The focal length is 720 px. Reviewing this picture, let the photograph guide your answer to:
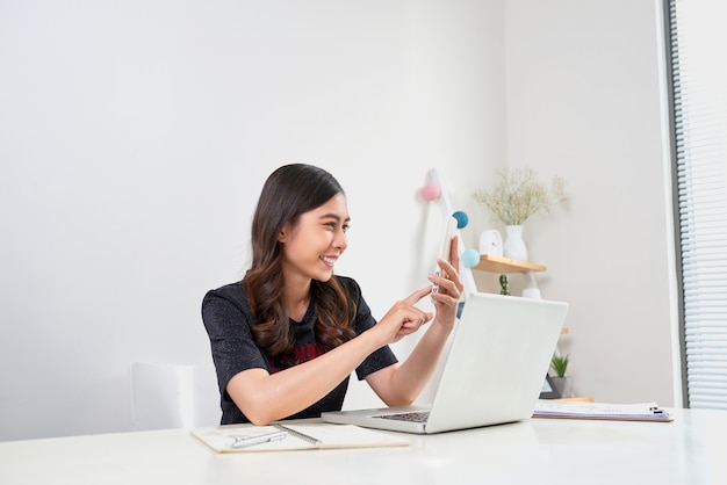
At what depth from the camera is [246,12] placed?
2303 millimetres

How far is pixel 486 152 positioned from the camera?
11.1 feet

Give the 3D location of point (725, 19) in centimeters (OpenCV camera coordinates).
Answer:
(153, -94, 305)

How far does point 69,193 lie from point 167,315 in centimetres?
42

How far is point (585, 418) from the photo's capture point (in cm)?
131

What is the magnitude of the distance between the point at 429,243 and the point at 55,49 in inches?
63.2

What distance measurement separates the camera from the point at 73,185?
5.94 feet

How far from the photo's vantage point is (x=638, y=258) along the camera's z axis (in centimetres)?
309

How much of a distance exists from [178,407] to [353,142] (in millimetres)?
1245

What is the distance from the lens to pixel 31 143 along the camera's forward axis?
1.75m

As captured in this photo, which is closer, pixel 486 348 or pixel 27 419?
pixel 486 348

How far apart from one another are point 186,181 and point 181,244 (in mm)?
182

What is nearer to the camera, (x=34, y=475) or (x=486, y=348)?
(x=34, y=475)

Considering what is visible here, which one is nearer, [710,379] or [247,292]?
[247,292]

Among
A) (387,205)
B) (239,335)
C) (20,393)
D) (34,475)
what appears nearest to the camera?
(34,475)

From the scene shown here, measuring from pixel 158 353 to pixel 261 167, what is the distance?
676 millimetres

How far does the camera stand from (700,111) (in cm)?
310

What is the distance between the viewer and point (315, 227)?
1623 mm

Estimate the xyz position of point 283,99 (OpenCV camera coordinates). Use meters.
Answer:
(-0.26, -0.48, 2.40)

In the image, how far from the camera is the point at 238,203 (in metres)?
2.20

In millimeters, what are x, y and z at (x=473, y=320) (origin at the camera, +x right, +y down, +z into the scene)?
(156, 112, 1028)

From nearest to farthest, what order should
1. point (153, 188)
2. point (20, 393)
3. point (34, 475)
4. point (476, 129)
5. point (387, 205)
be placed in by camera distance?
point (34, 475) < point (20, 393) < point (153, 188) < point (387, 205) < point (476, 129)

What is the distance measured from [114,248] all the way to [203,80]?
59 centimetres
